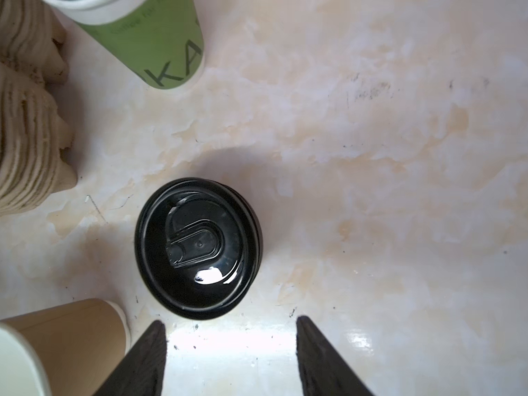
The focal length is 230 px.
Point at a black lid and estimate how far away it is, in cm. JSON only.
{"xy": [198, 235], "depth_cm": 18.4}
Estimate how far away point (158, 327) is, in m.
0.089
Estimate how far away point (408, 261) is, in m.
0.175
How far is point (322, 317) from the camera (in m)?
0.183
